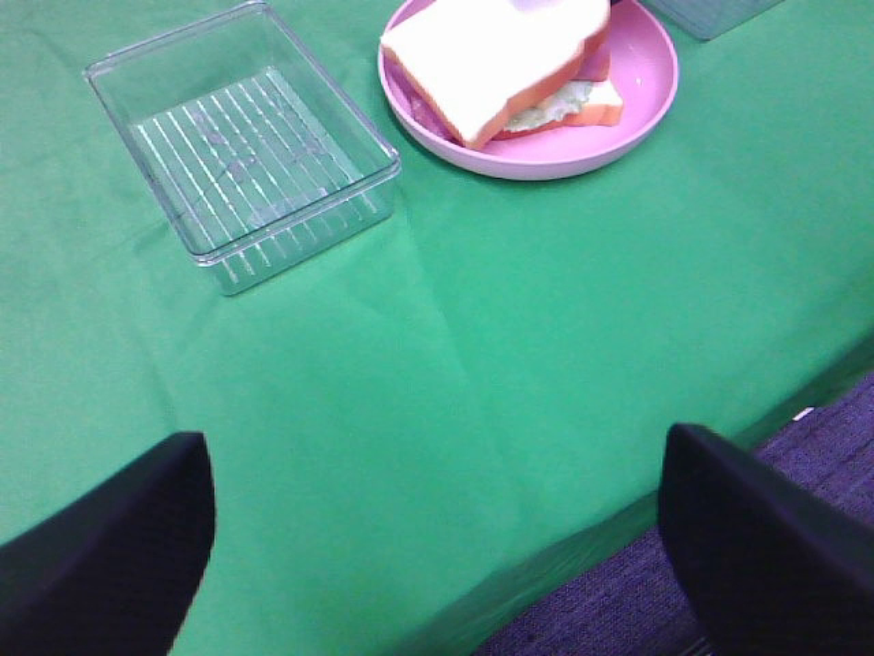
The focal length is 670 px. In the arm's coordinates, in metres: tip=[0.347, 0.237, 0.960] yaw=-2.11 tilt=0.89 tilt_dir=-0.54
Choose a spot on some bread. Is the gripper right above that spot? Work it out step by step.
Bread: pixel (481, 60)
Where the gripper would land: (423, 611)
Error right in the picture ≈ 0.036 m
Error up in the picture ≈ 0.341 m
Picture right, in the arm's axes = (cos(yaw), sin(yaw)) = (cos(-2.11), sin(-2.11)) = (-0.513, -0.858)
Picture up, in the arm's axes = (-sin(yaw), cos(yaw)) = (0.858, -0.513)
Move = error right * picture right + error up * picture up = 0.036 * (-0.513, -0.858) + 0.341 * (0.858, -0.513) = (0.274, -0.206) m
Target = tip + move = (0.347, 0.237) + (0.274, -0.206) = (0.621, 0.031) m
Distance to move = sqrt(0.274^2 + (-0.206)^2) = 0.343 m
Lined up (within 0.02 m)? 0.343 >= 0.02, so no
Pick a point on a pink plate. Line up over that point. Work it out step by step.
Pink plate: pixel (645, 71)
Where the gripper would land: (423, 611)
Error right in the picture ≈ 0.159 m
Error up in the picture ≈ 0.358 m
Picture right, in the arm's axes = (cos(yaw), sin(yaw)) = (cos(-2.11), sin(-2.11)) = (-0.513, -0.858)
Picture up, in the arm's axes = (-sin(yaw), cos(yaw)) = (0.858, -0.513)
Move = error right * picture right + error up * picture up = 0.159 * (-0.513, -0.858) + 0.358 * (0.858, -0.513) = (0.226, -0.320) m
Target = tip + move = (0.347, 0.237) + (0.226, -0.320) = (0.573, -0.083) m
Distance to move = sqrt(0.226^2 + (-0.320)^2) = 0.392 m
Lined up before the move (within 0.02 m)? 0.392 >= 0.02, so no
